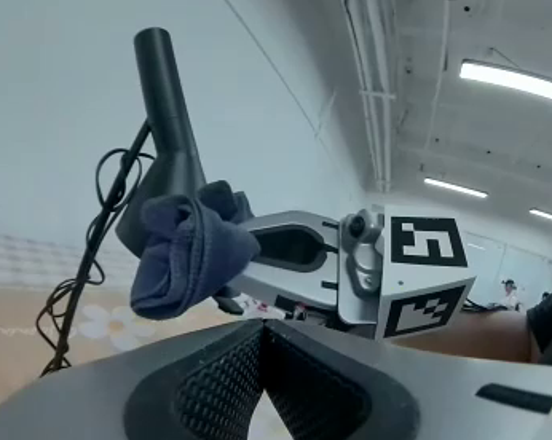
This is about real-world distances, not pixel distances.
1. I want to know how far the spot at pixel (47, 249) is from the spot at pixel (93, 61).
I get 69.8 cm.
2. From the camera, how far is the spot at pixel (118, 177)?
That's 22.7 cm.
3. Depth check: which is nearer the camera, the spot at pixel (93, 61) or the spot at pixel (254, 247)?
The spot at pixel (254, 247), I think.
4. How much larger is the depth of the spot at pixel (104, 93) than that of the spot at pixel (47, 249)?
My estimate is 11.0 cm.
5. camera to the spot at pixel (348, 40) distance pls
That's 246.7 cm.
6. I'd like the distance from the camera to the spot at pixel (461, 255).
Approximately 14.5 cm.
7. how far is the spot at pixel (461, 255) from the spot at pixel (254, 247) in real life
Around 15.1 cm, point to point.
